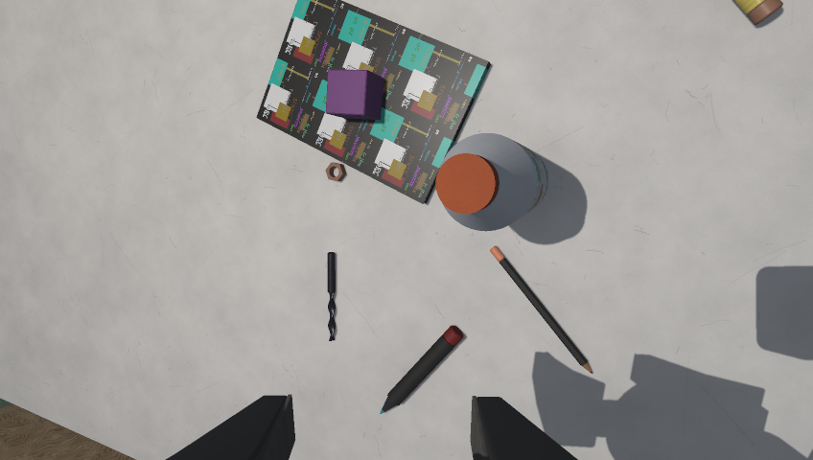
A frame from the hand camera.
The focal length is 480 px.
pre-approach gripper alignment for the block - 1.5 inches to the left, 3.9 inches up
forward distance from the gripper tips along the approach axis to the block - 10.8 inches
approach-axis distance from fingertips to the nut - 12.5 inches
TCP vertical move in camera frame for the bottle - Up
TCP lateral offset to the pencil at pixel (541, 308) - 4.6 inches to the right
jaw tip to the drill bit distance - 12.4 inches
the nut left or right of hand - Left
